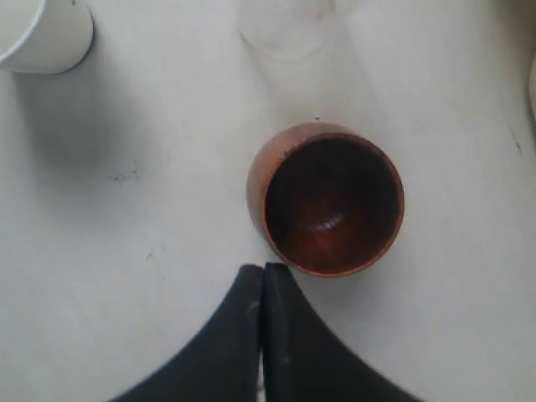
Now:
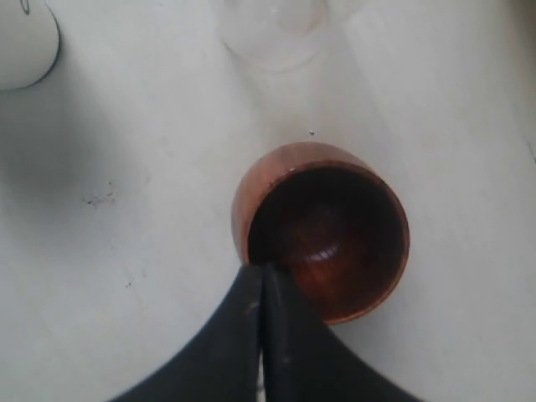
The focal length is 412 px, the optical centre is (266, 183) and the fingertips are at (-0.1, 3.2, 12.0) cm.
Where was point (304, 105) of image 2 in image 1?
[311, 93]
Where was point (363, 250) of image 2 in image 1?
[362, 219]
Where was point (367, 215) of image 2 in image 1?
[366, 187]
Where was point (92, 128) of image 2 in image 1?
[119, 112]
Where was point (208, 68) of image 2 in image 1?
[225, 57]
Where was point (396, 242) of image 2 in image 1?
[392, 205]
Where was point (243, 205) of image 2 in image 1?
[259, 175]
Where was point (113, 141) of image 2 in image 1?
[138, 123]
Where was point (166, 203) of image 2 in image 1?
[185, 181]
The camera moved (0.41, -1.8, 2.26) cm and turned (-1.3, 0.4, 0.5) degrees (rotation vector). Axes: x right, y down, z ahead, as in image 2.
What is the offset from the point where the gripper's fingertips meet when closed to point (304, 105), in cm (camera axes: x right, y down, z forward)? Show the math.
Match in image 1: (311, 93)
Lens distortion: small
Corrected for the turn = (311, 93) rotated by (1.3, -0.4, -0.5) degrees = (307, 83)
Shift in y = 83 - 105 = -22 px
Pixels from centre = 83 - 183 = -100 px
Depth = (focal length * move down - pixels from centre * move ahead) / shift = (412 * (-1.8) - (-100) * 2.26) / (-22) = (-741.6 - (-226)) / (-22) = -515.6 / (-22) = 23.4 cm
Right of the camera = (x - centre x) * depth / focal length = (304 - 266) * 23.4 / 412 = 2.2 cm
Down from the camera = (y - centre y) * depth / focal length = (105 - 183) * 23.4 / 412 = -4.4 cm
From the fingertips = (right, down, depth) - fingertips = (2.2, -4.4, 23.4) - (-0.1, 3.2, 12.0) = (2.3, -7.6, 11.4) cm
Between the fingers? no
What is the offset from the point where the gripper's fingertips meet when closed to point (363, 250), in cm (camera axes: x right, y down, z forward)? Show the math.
Match in image 1: (362, 219)
Lens distortion: small
Corrected for the turn = (362, 219) rotated by (1.3, -0.4, -0.5) degrees = (359, 209)
Shift in y = 209 - 250 = -41 px
Pixels from centre = 209 - 183 = 26 px
Depth = (focal length * move down - pixels from centre * move ahead) / shift = (412 * (-1.8) - 26 * 2.26) / (-41) = (-741.6 - 58.76) / (-41) = -800.36 / (-41) = 19.5 cm
Right of the camera = (x - centre x) * depth / focal length = (363 - 266) * 19.5 / 412 = 4.6 cm
Down from the camera = (y - centre y) * depth / focal length = (250 - 183) * 19.5 / 412 = 3.2 cm
From the fingertips = (right, down, depth) - fingertips = (4.6, 3.2, 19.5) - (-0.1, 3.2, 12.0) = (4.7, 0.0, 7.5) cm
Between the fingers? no
